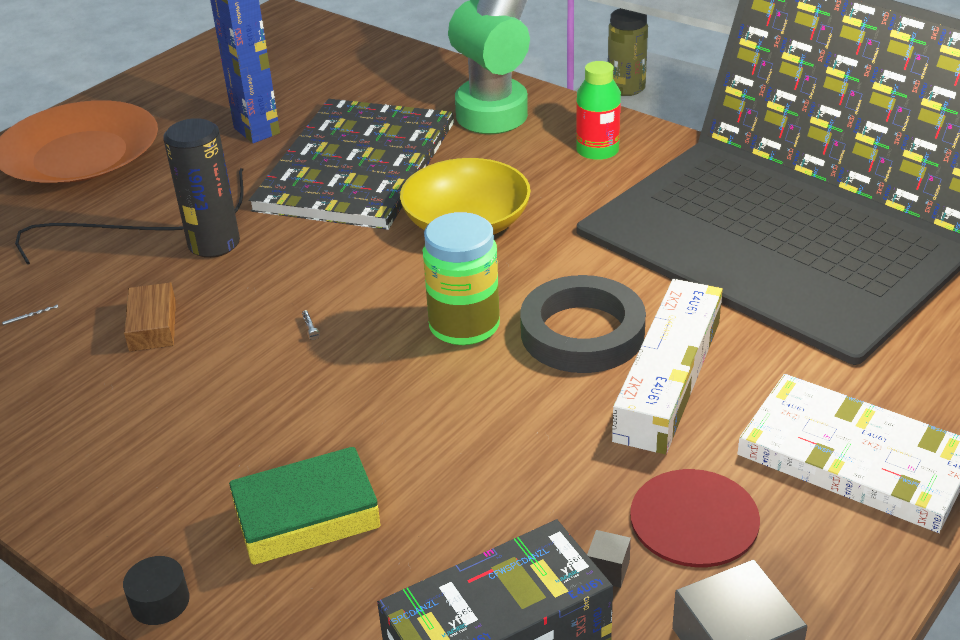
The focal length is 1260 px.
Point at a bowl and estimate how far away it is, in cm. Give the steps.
Position in the image: (466, 192)
Opposite edges: (401, 190), (528, 199)
Size in pixels = √((528 − 401)² + (199 − 190)²) = 127 px
Actual size ≈ 13.1 cm
Distance = focal length × actual size ÷ size in pixels = 1260 × 13.1 ÷ 127 = 130.0 cm
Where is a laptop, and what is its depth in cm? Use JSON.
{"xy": [813, 174], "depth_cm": 130.4}
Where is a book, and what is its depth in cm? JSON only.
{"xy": [352, 163], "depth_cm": 137.6}
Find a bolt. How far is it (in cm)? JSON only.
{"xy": [311, 329], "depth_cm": 115.4}
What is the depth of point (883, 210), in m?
1.261
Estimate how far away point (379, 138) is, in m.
1.416
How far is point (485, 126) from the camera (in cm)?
143.2
